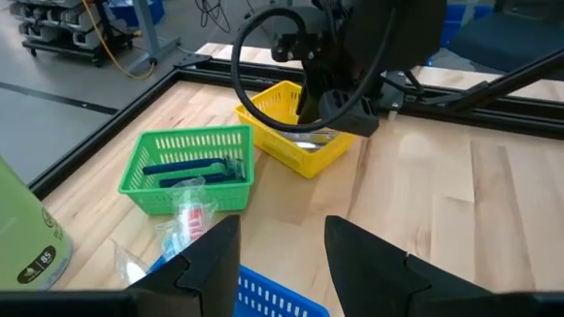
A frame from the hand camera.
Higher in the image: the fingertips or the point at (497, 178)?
the point at (497, 178)
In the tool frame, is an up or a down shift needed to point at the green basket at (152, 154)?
down
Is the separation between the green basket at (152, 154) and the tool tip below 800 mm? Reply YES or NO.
YES
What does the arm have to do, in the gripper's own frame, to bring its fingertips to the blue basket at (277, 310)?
8 mm to the right; 149 mm down; 123 mm forward
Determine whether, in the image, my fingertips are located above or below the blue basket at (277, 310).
above
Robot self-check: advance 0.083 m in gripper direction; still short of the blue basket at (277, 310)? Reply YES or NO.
YES
